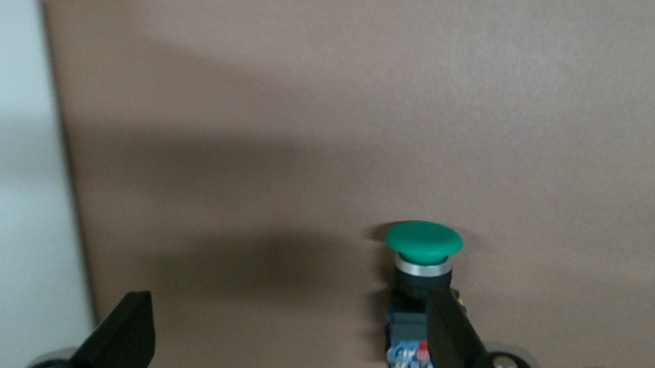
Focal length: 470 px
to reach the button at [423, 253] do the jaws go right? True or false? true
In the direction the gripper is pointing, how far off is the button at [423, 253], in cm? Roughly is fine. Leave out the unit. 6
